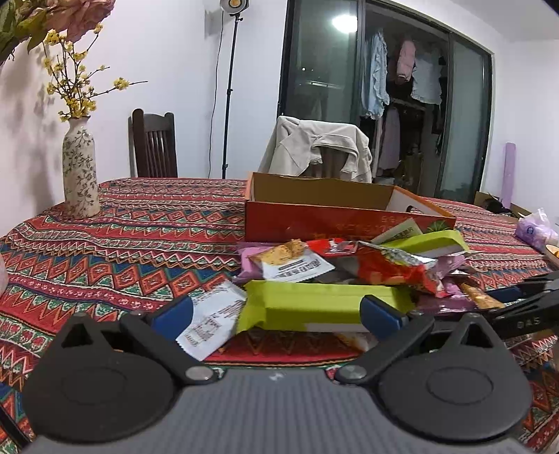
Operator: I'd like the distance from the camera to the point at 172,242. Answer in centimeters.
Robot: 35.0 centimeters.
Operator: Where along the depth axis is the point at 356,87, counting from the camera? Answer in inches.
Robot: 76.5 inches.
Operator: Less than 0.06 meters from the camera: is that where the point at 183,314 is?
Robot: No.
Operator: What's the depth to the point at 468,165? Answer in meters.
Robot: 2.288 meters.
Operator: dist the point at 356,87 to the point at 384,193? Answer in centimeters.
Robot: 182.7 centimeters.
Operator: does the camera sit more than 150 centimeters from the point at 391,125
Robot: Yes.
